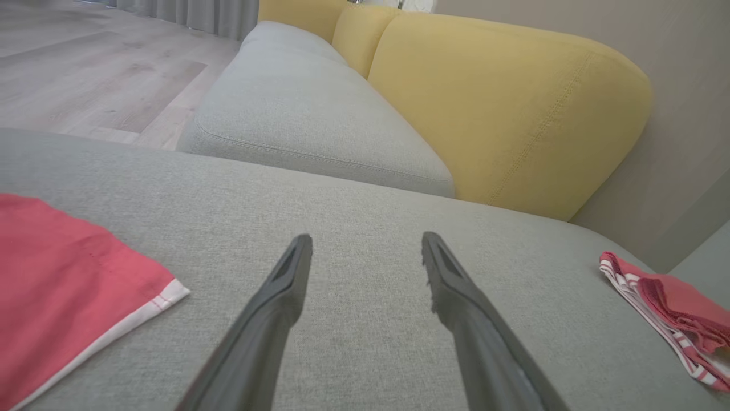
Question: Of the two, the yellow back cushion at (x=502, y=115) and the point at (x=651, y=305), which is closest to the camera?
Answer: the point at (x=651, y=305)

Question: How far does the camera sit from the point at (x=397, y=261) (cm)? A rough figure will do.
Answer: 25 cm

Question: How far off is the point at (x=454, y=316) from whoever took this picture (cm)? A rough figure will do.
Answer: 8 cm

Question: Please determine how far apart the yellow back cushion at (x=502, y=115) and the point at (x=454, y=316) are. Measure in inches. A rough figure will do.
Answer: 25 in

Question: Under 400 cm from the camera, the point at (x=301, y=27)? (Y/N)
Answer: Y

